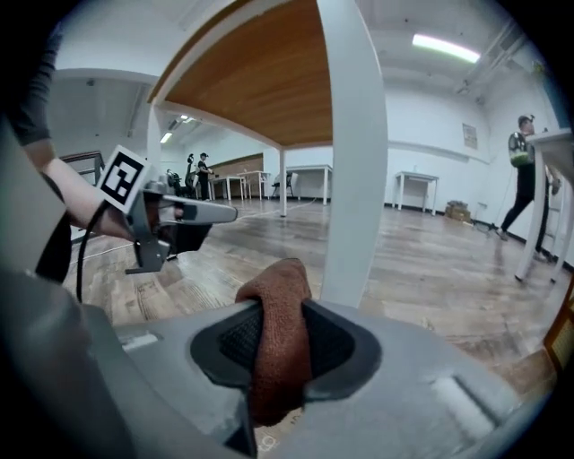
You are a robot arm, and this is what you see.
(1) Out of the spot at pixel (x=404, y=226) and the spot at pixel (x=181, y=145), which one is the farther away?
Solution: the spot at pixel (x=181, y=145)
(2) How far away does the spot at pixel (x=230, y=157) sit from the point where this was shot?
Solution: 4.1 meters
(3) What distance separates the spot at pixel (x=256, y=204) from the camera?
Solution: 2.4 meters
(4) how far is the spot at pixel (x=181, y=145) from the spot at pixel (x=404, y=226) in real life
Solution: 8.4 meters
(5) As seen in the photo, which lies farther from the camera: the spot at pixel (x=368, y=289) or the spot at pixel (x=317, y=134)?
Solution: the spot at pixel (x=317, y=134)
(6) What distance separates the spot at pixel (x=291, y=185) from the camera?
Solution: 3.6 meters
